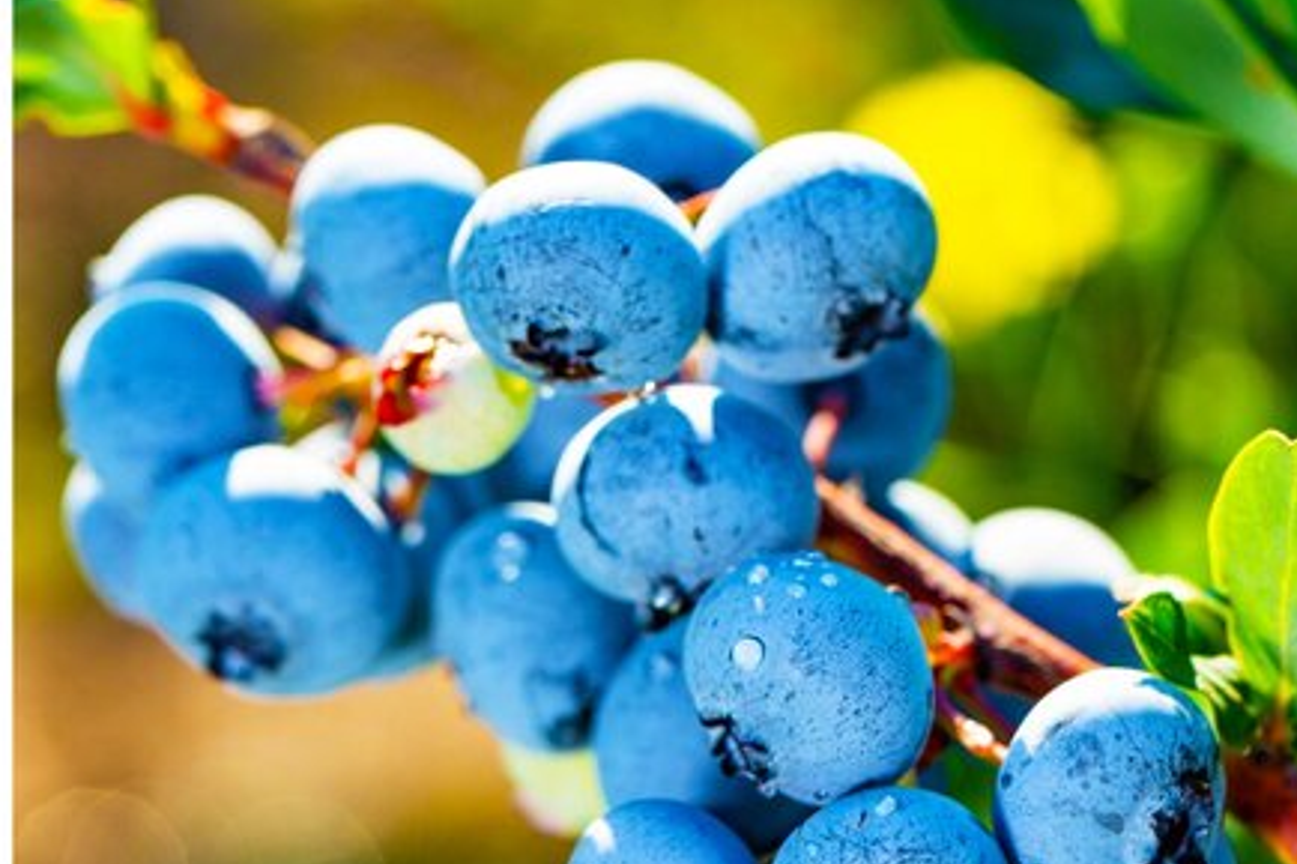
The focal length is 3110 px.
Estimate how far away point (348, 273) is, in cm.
19.1
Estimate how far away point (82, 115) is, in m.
0.20
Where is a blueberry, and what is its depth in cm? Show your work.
Location: (273, 572)
Edges: (147, 518), (398, 629)
Span in pixels = √((398 - 147)² + (629 - 518)²) = 274 px
Real span ≈ 1.7 cm
Distance from the camera = focal length · real span / span in pixels = 3110 · 1.7 / 274 = 19.3 cm
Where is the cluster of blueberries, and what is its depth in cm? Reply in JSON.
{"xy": [694, 626], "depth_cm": 16.9}
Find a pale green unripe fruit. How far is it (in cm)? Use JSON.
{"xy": [446, 396], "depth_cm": 17.7}
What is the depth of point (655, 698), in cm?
17.7
